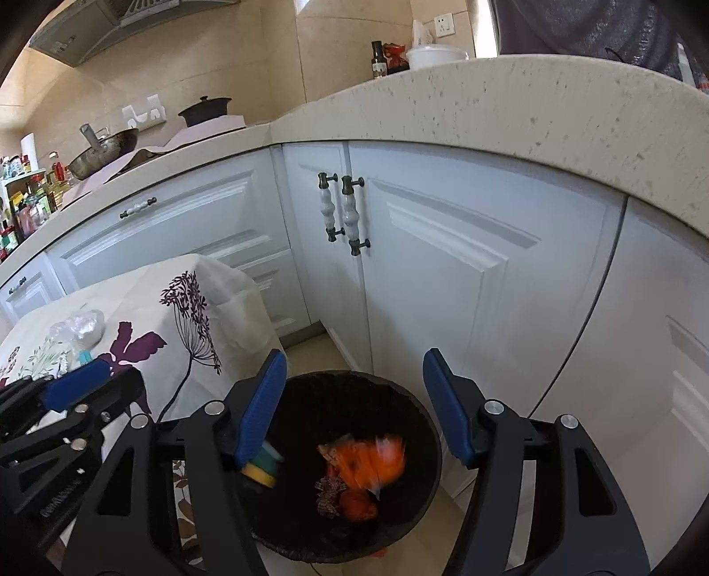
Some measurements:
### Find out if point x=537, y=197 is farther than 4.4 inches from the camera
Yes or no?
Yes

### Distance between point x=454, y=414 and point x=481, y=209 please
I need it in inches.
6.6 inches

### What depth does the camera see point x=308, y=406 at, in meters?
0.388 meters

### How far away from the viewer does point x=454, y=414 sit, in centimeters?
7.7 centimeters

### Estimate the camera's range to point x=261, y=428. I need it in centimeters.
7.8 centimeters

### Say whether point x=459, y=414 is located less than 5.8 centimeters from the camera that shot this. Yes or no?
No

